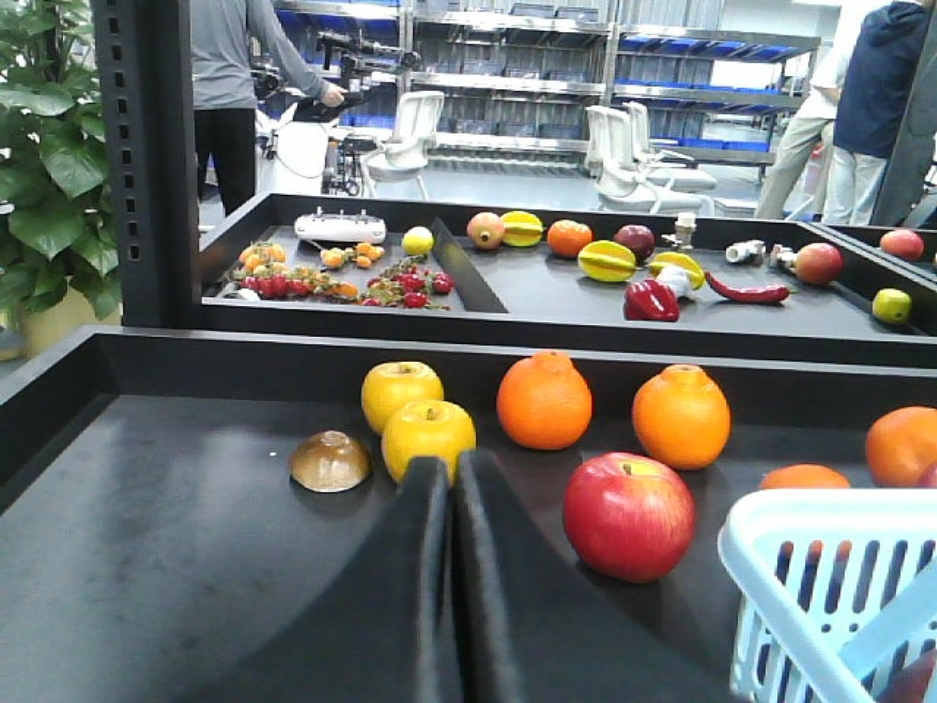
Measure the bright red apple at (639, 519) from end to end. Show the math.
Real size ≈ 9.1 cm
Edges: (564, 501), (693, 533)
Size in pixels = √((693 - 564)² + (533 - 501)²) = 133 px
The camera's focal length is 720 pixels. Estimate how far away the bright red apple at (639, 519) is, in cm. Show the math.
Distance = focal length × real size / size in pixels = 720 × 9.1 / 133 = 49.3 cm
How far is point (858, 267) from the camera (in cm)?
129.6
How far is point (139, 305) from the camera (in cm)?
78.4
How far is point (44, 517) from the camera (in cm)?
55.2
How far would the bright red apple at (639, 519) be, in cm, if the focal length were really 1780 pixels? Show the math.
Distance = focal length × real size / size in pixels = 1780 × 9.1 / 133 = 121.8 cm
